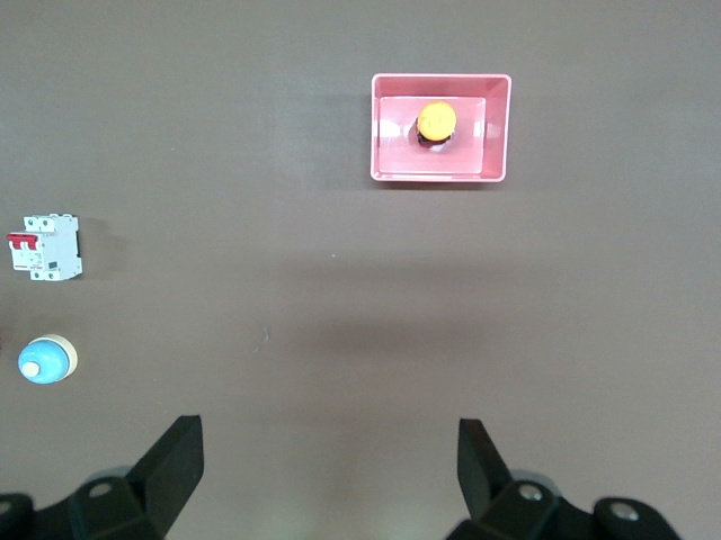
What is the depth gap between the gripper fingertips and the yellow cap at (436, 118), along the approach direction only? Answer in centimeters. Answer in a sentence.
Along the gripper's pointing direction, the yellow cap at (436, 118) lies ahead of the fingertips by 30.0 cm.
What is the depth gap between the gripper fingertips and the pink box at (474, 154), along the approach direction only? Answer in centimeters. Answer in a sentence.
Along the gripper's pointing direction, the pink box at (474, 154) lies ahead of the fingertips by 38.6 cm.
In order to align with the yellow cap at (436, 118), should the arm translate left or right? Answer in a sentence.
Compared with the jaws, the yellow cap at (436, 118) is off to the right.
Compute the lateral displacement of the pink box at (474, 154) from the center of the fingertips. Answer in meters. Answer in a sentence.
The lateral shift required before the jaws line up with the pink box at (474, 154) is 0.150 m right.
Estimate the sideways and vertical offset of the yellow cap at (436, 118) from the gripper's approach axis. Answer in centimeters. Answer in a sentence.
The in-plane displacement from the gripper axis to the yellow cap at (436, 118) amounts to 8.8 cm right and 18.2 cm up.
